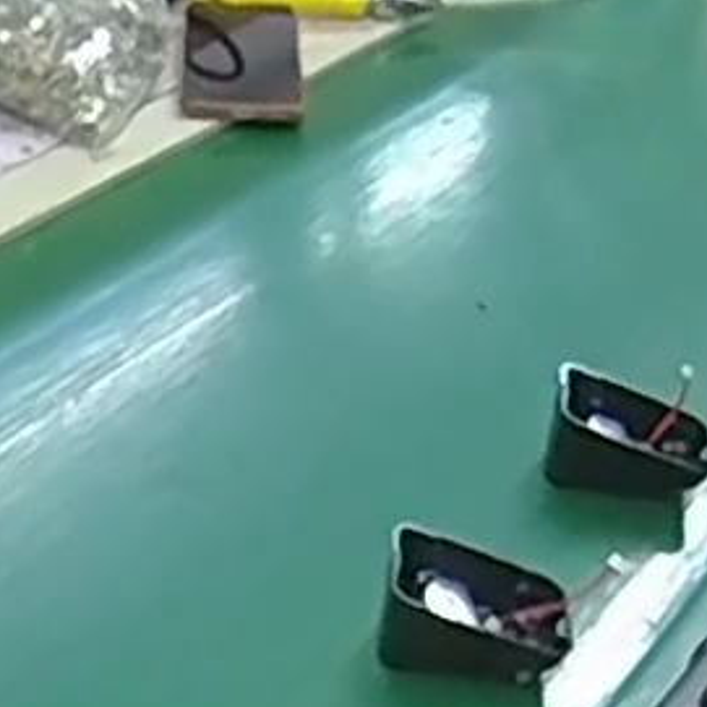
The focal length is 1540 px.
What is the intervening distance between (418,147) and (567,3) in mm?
276

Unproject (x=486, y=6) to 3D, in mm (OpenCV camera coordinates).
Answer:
(95, -251, 1132)

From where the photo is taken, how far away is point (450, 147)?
963mm

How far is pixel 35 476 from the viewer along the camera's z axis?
62.6cm

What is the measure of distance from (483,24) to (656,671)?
66.8 cm

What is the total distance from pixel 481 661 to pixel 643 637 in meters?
0.072

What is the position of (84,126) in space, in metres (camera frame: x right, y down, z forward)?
(-0.159, -0.135, 0.904)

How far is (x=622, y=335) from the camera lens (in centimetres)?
122.5

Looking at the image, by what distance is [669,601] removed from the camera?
61.6 cm

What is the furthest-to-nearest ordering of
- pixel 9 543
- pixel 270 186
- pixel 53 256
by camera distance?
pixel 270 186, pixel 53 256, pixel 9 543

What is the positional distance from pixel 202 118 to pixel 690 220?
45.7 cm

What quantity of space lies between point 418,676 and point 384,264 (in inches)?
18.26

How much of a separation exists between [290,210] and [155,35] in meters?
0.137

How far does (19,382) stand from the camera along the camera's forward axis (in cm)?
69.7

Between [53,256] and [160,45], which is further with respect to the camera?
[160,45]

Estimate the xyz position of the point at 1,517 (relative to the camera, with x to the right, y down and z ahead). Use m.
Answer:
(-0.140, 0.066, 0.604)

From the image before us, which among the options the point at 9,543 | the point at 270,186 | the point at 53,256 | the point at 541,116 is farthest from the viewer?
the point at 541,116

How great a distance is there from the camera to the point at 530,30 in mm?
1164

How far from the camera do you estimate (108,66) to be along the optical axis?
35.79 inches

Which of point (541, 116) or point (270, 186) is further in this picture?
point (541, 116)

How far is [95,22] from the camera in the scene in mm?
914

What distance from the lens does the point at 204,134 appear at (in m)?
0.931
